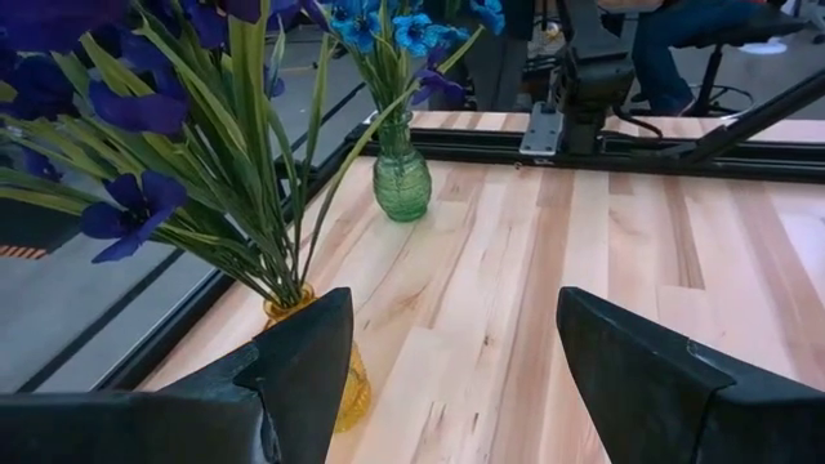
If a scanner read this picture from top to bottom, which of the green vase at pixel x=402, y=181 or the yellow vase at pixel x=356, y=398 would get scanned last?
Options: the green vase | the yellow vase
the yellow vase

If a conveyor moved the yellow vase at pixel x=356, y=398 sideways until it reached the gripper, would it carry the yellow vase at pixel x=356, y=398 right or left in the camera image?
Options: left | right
right

